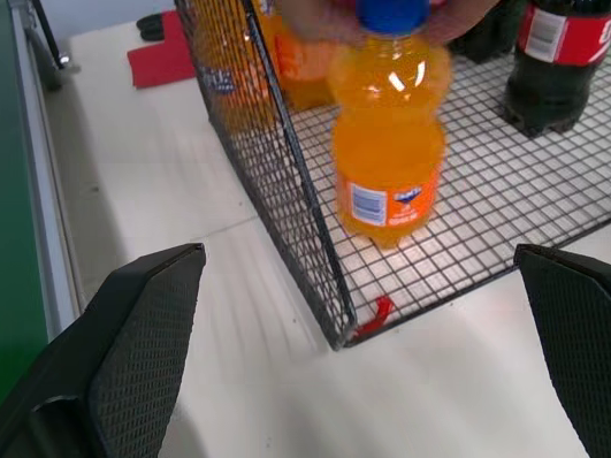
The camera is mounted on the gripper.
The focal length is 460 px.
What's the depth of the surface at (425, 415) in this frame?

22.8 centimeters

Can you tell how far the surface at (348, 337) is from the camera?

25.3 centimeters

Let me check the distance from the surface at (602, 439) to the surface at (610, 452).

0.2 centimeters

Is the surface at (5, 184) farther from the camera than the surface at (602, 439)? (Y/N)

Y

what is distance between the surface at (552, 109) and the surface at (5, 184)

36.9 centimeters

What is the depth value of the surface at (471, 365)?

24.2 centimeters

Ranking the surface at (610, 452) and the surface at (552, 109) by distance from the camera, which comes out farther?

the surface at (552, 109)

